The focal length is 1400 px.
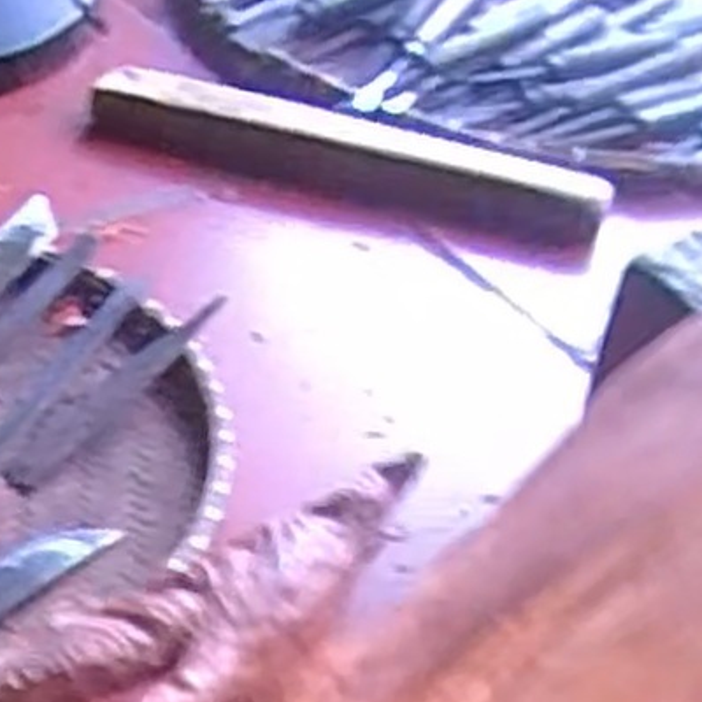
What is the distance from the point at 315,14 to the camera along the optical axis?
92.7 cm

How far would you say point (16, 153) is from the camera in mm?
825

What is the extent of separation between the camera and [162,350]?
66.2 centimetres

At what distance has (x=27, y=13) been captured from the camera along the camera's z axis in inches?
34.28

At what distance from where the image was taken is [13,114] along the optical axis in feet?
2.778

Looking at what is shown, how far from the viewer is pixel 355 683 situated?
0.805 ft

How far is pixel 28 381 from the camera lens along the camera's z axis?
0.657 metres

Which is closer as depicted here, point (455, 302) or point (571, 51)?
point (455, 302)

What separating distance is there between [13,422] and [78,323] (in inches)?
2.74

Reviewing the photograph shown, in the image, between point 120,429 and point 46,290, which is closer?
point 120,429

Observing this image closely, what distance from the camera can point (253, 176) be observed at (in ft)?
2.699

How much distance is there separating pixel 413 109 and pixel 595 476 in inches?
24.60

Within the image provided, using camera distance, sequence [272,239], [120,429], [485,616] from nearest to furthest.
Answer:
[485,616] < [120,429] < [272,239]

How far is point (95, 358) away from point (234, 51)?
0.322 m

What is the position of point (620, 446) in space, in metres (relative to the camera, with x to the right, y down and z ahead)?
(0.051, 0.018, 0.268)

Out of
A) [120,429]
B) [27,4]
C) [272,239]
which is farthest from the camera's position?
[27,4]

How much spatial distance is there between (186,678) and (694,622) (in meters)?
0.085

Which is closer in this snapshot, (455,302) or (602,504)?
(602,504)

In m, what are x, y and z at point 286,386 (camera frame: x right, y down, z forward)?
(-0.032, 0.018, 0.697)

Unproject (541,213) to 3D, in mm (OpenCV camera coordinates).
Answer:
(105, -76, 785)

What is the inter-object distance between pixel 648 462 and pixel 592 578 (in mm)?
30

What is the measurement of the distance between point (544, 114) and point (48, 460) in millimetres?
403

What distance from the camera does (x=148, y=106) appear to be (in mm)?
840
